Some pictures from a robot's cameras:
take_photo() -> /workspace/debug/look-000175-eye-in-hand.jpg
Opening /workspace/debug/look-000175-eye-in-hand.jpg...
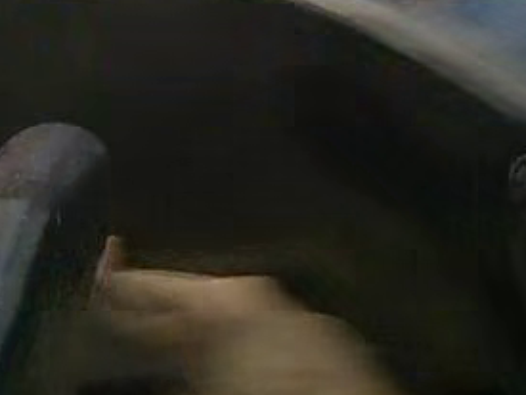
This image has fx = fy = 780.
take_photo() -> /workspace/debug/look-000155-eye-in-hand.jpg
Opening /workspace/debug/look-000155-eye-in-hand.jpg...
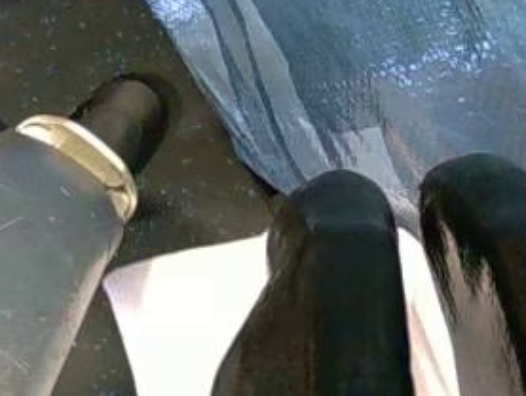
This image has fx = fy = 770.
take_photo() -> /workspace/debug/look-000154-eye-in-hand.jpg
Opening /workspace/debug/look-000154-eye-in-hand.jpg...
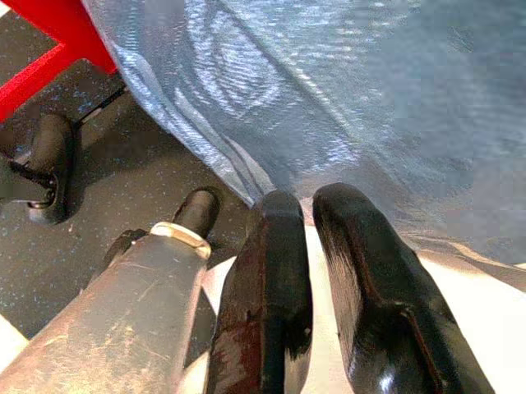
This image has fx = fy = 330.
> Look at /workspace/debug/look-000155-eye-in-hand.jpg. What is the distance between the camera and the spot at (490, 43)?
19.0 centimetres
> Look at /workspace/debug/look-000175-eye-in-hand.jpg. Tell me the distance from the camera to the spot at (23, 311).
6.6 centimetres
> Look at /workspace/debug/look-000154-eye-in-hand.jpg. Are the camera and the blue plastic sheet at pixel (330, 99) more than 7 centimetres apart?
Yes
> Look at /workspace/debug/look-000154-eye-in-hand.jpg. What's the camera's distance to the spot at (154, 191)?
61.7 centimetres
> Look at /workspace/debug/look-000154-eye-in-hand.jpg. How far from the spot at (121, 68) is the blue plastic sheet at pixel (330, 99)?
25.6 centimetres
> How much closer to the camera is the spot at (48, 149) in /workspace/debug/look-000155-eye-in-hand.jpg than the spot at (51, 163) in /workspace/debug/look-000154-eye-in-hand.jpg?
23.3 centimetres
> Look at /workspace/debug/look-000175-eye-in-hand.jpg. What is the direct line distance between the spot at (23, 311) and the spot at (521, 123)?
9.9 centimetres
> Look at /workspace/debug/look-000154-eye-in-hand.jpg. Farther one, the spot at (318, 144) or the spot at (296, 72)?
The spot at (318, 144)
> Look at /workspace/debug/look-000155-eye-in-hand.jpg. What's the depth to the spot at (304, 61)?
27.6 centimetres
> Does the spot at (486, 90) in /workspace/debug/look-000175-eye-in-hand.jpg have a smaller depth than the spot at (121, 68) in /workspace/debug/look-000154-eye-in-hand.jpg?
Yes
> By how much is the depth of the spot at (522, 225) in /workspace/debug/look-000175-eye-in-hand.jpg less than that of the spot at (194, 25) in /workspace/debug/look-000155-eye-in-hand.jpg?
27.4 centimetres
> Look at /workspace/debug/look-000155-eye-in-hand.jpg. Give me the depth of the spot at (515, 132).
20.7 centimetres
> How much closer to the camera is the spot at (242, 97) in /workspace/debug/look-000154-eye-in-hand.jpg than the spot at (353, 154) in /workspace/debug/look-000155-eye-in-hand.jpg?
10.3 centimetres
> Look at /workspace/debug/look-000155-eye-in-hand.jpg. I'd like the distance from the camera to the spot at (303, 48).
27.0 centimetres
